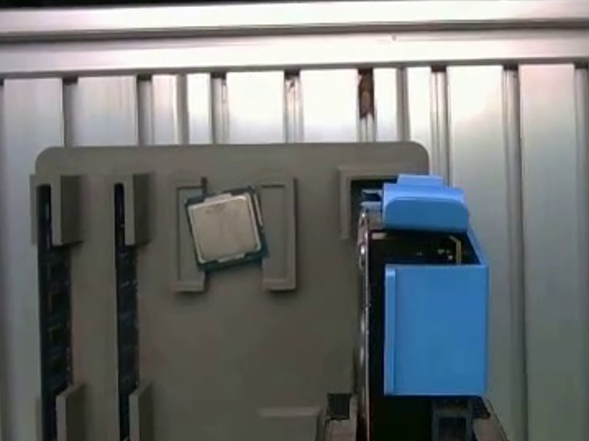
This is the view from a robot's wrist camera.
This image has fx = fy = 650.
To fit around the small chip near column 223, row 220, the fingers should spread 36 mm.
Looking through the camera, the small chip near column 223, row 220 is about 331 mm away.
